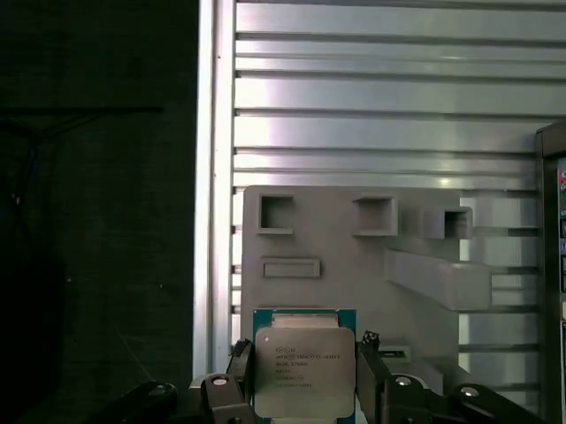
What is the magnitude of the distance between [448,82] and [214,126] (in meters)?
0.247

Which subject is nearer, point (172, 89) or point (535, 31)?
point (535, 31)

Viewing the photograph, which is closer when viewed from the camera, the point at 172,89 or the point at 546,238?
the point at 546,238

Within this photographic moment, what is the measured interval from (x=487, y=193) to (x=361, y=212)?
13.7 cm

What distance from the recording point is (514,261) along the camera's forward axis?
35.9cm

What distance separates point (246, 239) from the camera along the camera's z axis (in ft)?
1.143

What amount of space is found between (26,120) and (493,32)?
4.273 feet

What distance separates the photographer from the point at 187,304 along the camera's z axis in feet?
3.826

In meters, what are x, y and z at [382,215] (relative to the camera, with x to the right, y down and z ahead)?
(0.097, -0.001, 0.338)

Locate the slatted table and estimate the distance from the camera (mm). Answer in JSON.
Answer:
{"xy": [354, 88], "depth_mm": 360}

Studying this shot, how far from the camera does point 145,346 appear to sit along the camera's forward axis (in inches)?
45.47

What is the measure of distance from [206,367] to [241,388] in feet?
0.847

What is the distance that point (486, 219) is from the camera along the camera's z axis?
1.181 ft

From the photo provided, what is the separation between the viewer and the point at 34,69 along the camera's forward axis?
3.925 ft

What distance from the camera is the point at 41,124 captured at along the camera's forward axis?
1.127m

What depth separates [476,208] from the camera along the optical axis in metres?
0.360

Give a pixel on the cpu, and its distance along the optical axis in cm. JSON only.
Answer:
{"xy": [305, 379], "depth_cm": 14.8}

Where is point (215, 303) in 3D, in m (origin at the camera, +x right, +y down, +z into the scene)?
(-0.067, 0.088, 0.353)

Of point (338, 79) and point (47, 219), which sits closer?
point (338, 79)
